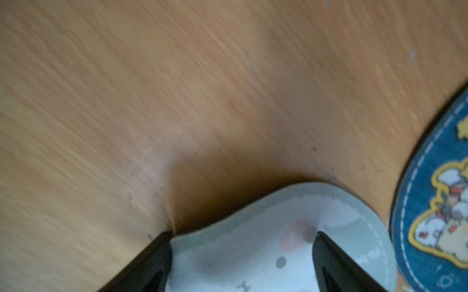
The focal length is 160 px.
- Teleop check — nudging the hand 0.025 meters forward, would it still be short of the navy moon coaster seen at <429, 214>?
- no
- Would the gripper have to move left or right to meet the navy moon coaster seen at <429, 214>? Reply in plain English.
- In the photo, the navy moon coaster seen at <429, 214> is found to the right of the gripper.
